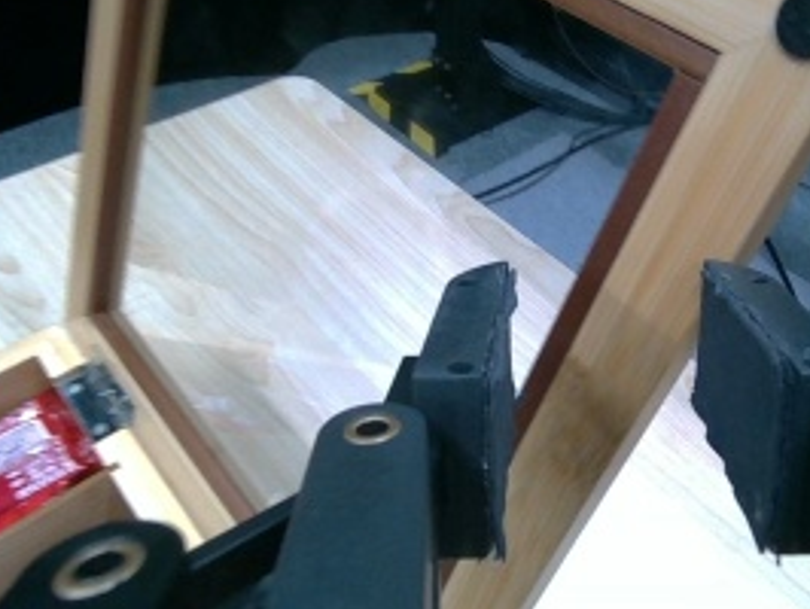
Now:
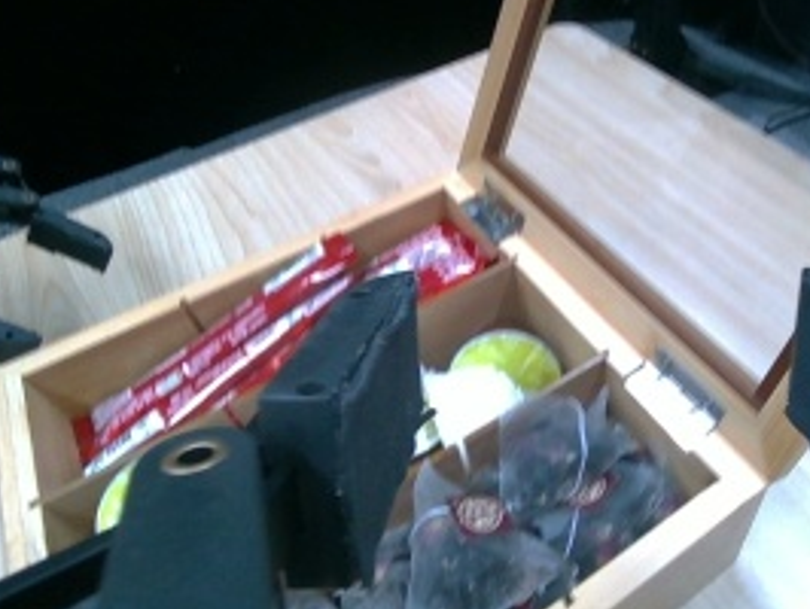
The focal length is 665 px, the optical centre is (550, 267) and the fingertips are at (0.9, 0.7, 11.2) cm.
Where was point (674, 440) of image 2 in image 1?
out of view
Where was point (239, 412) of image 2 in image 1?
out of view
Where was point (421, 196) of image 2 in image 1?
[2, 370]
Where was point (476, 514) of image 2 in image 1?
out of view
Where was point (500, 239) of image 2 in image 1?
[103, 435]
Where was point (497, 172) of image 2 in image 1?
[106, 338]
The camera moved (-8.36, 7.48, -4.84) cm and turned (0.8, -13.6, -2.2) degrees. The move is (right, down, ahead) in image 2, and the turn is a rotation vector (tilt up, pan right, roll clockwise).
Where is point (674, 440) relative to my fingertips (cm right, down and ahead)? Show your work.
Same point in image 1: out of view, so can't triangulate
Depth ≈ 25.0 cm
Right of the camera = (x − centre x) × depth ÷ focal length = (674 − 550) × 25.0 ÷ 665 = 4.7 cm
Down from the camera = (y − centre y) × depth ÷ focal length = (440 − 267) × 25.0 ÷ 665 = 6.5 cm
From the fingertips = (right, down, depth) − fingertips = (4.7, 6.5, 25.0) − (0.9, 0.7, 11.2) = (3.8, 5.8, 13.8) cm
Is that point where the fingertips would close? no
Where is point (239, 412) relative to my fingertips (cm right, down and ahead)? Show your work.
Same point in image 1: out of view, so can't triangulate
Depth ≈ 26.9 cm
Right of the camera = (x − centre x) × depth ÷ focal length = (239 − 550) × 26.9 ÷ 665 = -12.6 cm
Down from the camera = (y − centre y) × depth ÷ focal length = (412 − 267) × 26.9 ÷ 665 = 5.9 cm
From the fingertips = (right, down, depth) − fingertips = (-12.6, 5.9, 26.9) − (0.9, 0.7, 11.2) = (-13.5, 5.2, 15.7) cm
Is that point where the fingertips would close? no
